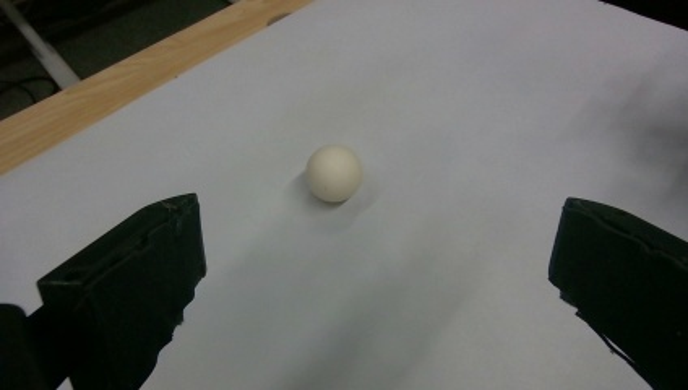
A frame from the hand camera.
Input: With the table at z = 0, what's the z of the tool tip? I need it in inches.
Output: 4.8 inches
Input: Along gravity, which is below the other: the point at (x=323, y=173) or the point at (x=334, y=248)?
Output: The point at (x=334, y=248)
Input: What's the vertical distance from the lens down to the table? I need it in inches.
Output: 8.7 inches
